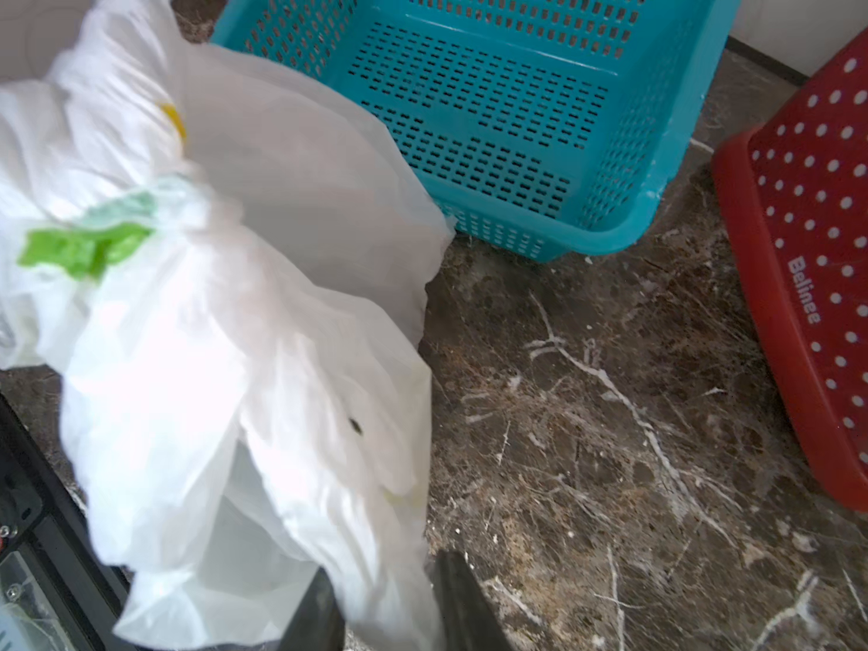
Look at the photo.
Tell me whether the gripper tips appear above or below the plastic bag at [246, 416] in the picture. below
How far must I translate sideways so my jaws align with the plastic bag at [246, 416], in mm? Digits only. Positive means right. -27
